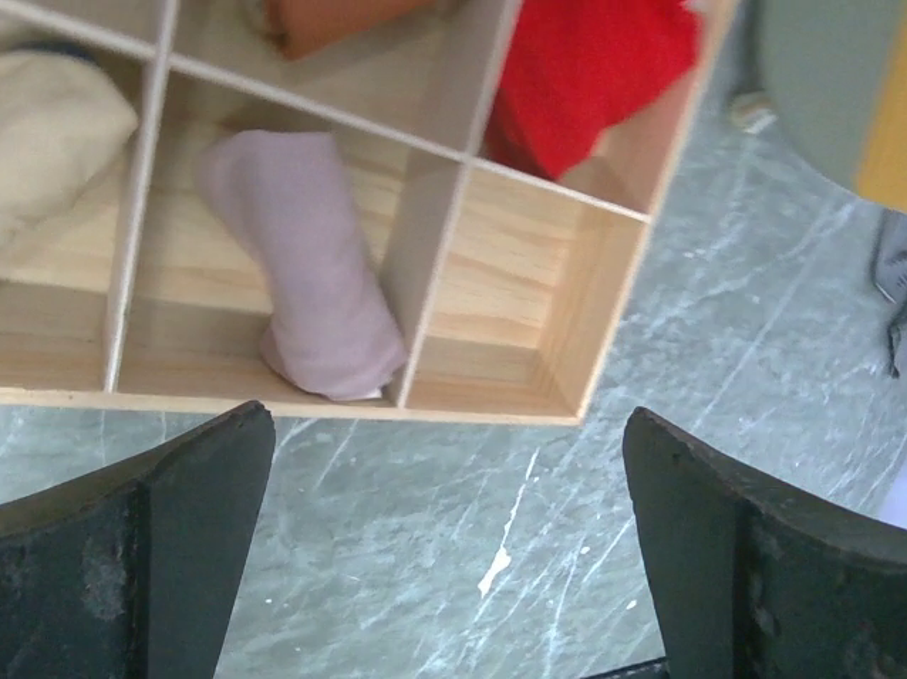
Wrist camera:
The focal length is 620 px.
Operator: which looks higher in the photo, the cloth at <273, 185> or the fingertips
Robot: the cloth at <273, 185>
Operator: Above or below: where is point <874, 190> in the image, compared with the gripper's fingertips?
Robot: above
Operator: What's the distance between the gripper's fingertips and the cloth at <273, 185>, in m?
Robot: about 0.110 metres
